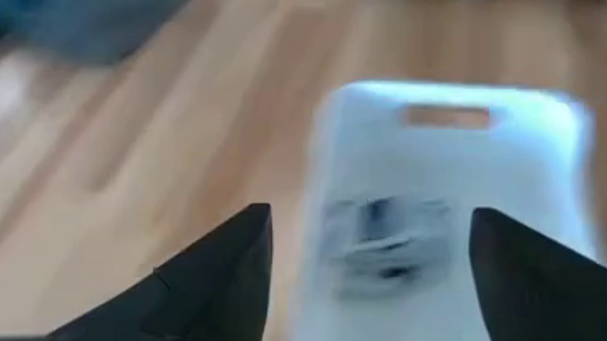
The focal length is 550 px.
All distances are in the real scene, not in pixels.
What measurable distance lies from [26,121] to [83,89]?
1.91 inches

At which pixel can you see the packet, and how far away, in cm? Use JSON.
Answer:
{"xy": [377, 237], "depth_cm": 32.3}

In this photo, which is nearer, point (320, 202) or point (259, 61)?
point (320, 202)

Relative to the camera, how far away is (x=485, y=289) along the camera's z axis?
0.098m

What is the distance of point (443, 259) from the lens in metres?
0.310

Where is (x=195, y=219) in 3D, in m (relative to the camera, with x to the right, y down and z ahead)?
(-0.067, 0.030, 0.349)

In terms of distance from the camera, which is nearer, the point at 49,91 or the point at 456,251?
the point at 456,251

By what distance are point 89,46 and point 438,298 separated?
33.4cm

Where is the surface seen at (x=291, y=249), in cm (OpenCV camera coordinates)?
(-0.6, 4.7, 33.0)

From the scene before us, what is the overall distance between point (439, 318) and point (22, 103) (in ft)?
1.149

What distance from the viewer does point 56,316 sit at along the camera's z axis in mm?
310

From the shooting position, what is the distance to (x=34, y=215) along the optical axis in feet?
1.174

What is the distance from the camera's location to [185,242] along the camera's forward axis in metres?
0.338

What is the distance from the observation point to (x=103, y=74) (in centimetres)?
45.3

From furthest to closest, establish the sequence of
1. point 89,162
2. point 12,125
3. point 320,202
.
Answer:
point 12,125
point 89,162
point 320,202

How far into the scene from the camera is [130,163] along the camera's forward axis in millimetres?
384

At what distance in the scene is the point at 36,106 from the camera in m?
0.431

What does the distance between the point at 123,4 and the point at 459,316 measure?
13.78 inches
